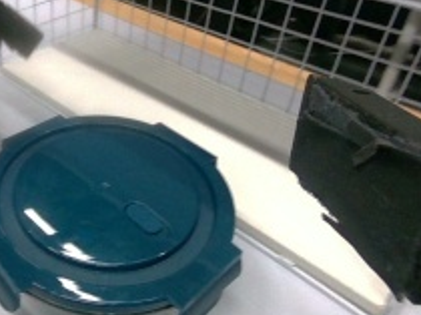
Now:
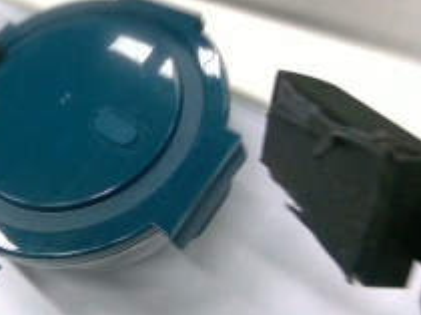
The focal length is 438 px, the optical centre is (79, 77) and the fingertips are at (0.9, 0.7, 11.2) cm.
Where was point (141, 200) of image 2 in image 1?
[159, 277]
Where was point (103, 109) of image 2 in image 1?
[134, 202]
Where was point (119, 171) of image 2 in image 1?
[143, 250]
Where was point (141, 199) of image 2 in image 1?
[159, 277]
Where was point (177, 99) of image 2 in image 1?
[195, 212]
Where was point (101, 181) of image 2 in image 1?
[127, 254]
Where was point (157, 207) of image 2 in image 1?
[172, 286]
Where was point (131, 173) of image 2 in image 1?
[153, 255]
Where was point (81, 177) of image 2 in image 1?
[110, 246]
